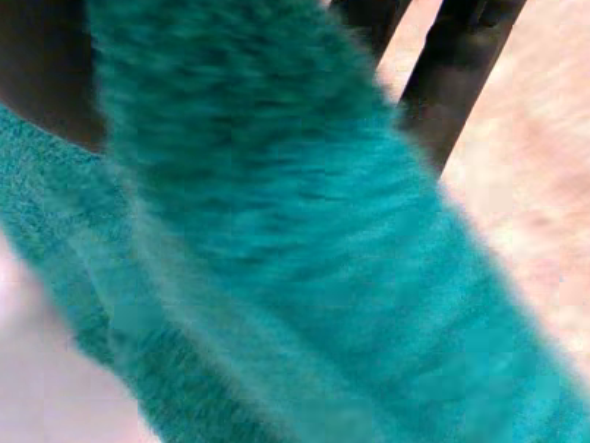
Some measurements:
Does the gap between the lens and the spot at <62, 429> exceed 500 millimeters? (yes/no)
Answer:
no
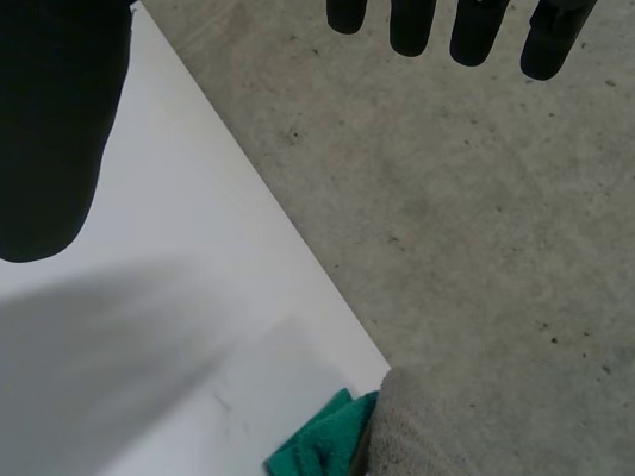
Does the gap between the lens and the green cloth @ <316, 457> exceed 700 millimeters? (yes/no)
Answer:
no
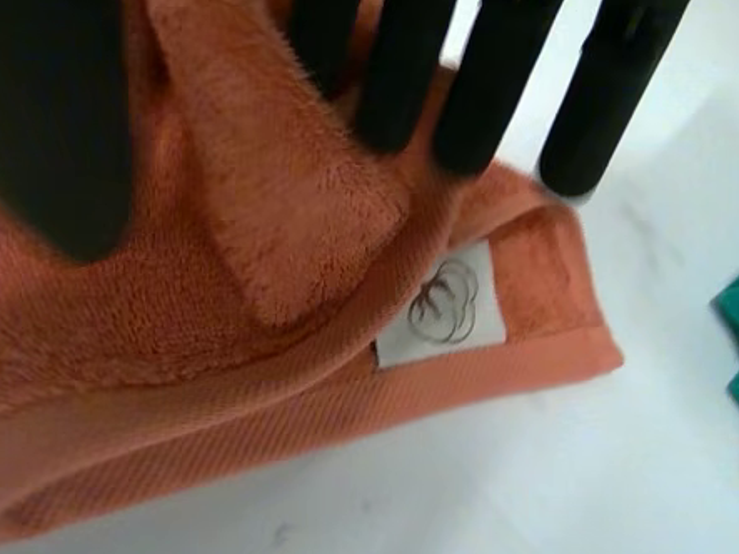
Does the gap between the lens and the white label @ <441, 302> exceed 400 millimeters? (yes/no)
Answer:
no
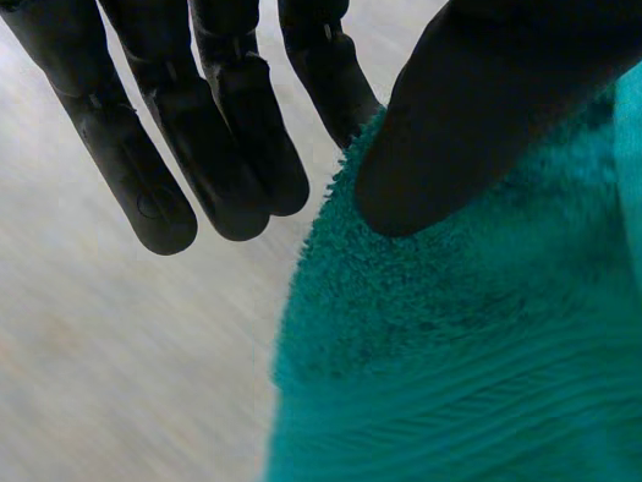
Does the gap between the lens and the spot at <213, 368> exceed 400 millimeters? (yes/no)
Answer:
yes
